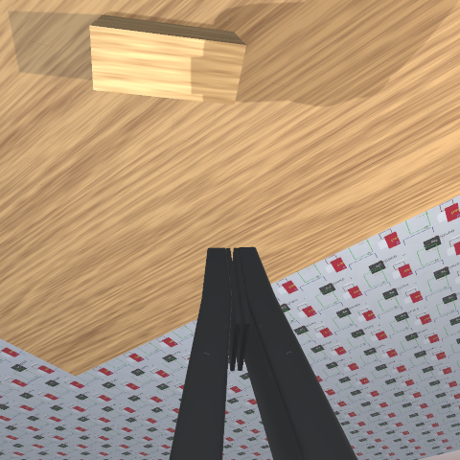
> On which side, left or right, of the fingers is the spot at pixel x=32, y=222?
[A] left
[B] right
A
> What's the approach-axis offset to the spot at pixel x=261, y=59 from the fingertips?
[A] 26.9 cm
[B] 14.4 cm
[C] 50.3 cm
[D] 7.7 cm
A
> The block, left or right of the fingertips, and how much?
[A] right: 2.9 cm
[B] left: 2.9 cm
B
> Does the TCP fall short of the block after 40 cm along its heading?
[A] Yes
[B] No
B
